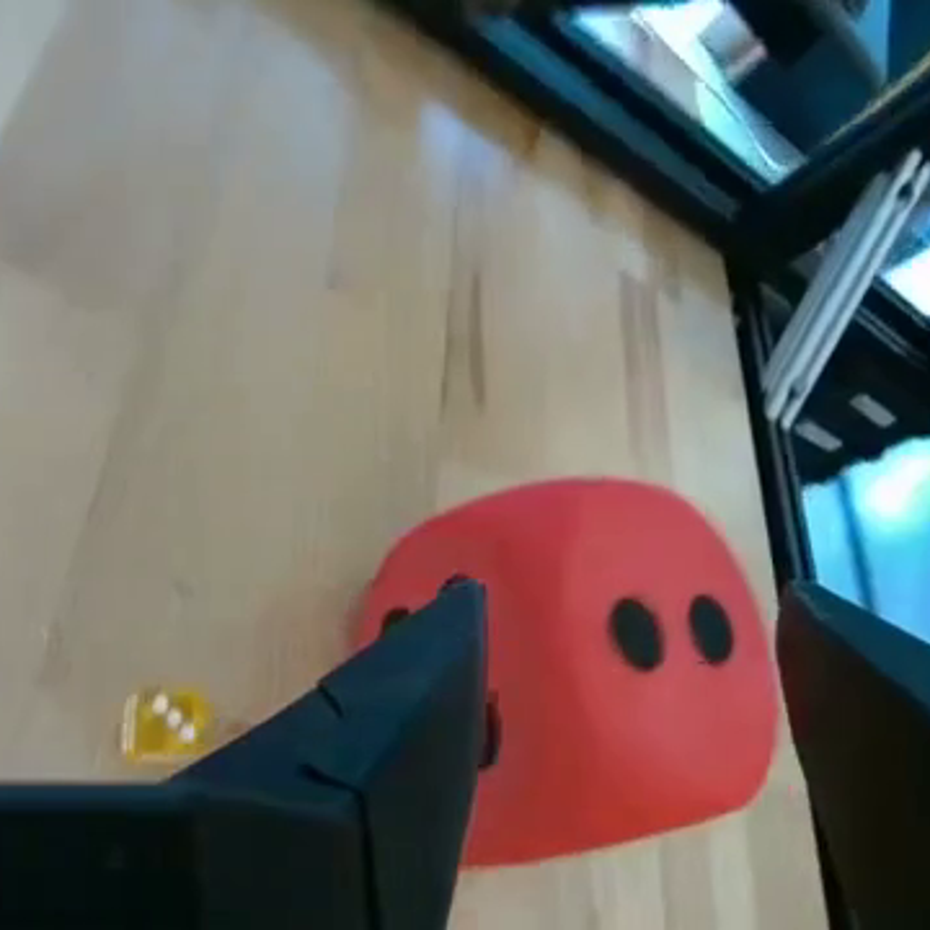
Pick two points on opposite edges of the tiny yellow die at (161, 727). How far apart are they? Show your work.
Real size ≈ 1.9 cm
Opposite edges: (120, 727), (215, 727)
Size in pixels = 215 − 120 = 95 px
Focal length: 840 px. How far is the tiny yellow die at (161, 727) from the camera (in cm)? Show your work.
Depth = focal length × real size / size in pixels = 840 × 1.9 / 95 = 16.8 cm
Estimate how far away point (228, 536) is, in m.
0.20
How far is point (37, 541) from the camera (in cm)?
17.4
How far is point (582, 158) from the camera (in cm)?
40.9
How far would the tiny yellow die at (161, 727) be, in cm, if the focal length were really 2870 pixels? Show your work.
Depth = focal length × real size / size in pixels = 2870 × 1.9 / 95 = 57.4 cm
